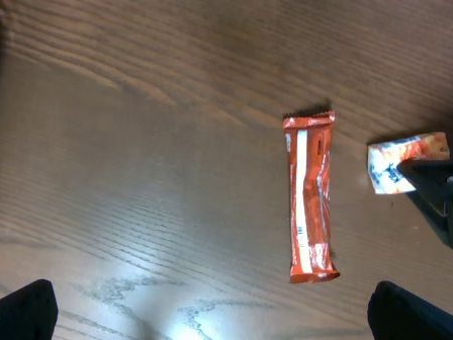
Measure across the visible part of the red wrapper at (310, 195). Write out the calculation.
Physical size: about 17.9 cm
Opposite edges: (308, 116), (314, 281)
Apparent size = sqrt((314 - 308)^2 + (281 - 116)^2) = 165 px
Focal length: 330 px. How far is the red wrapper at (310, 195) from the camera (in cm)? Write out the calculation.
Distance from the camera = focal length * physical size / apparent size = 330 * 17.9 / 165 = 35.8 cm
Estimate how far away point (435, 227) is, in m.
0.307
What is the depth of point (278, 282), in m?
0.367
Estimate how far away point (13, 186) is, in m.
0.351
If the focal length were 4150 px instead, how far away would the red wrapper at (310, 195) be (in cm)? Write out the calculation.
Distance from the camera = focal length * physical size / apparent size = 4150 * 17.9 / 165 = 450.2 cm
